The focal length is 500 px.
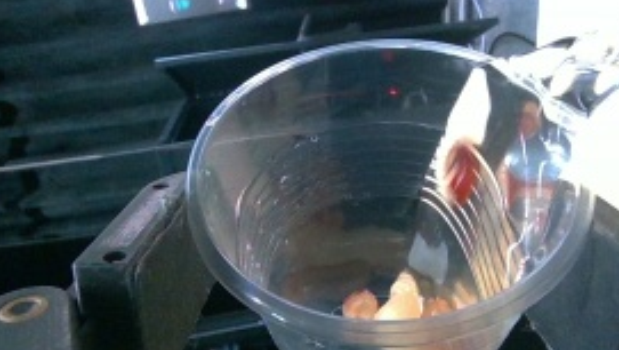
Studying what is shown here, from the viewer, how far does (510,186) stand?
0.100m

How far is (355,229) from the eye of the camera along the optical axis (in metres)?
0.147

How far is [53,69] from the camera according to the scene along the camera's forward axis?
6.760ft

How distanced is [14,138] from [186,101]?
2.894 feet

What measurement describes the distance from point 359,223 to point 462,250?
0.031 meters

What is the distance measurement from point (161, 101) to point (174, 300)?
2.164 m

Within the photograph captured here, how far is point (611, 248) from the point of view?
76 millimetres

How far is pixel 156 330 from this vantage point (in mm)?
80

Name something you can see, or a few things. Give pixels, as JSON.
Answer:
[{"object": "clear plastic cup", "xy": [391, 248]}]

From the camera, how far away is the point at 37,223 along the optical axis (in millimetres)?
2267

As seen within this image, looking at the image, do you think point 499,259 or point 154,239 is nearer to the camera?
point 154,239

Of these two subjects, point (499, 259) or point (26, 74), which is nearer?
point (499, 259)

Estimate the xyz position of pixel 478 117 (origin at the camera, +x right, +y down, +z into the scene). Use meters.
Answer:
(0.035, -0.012, 0.104)

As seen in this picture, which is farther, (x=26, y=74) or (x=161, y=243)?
(x=26, y=74)

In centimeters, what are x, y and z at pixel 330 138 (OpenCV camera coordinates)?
(0.5, -0.9, 12.2)

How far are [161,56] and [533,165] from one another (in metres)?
2.153

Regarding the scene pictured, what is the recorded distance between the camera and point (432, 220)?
0.137 meters

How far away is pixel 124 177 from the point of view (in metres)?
2.216
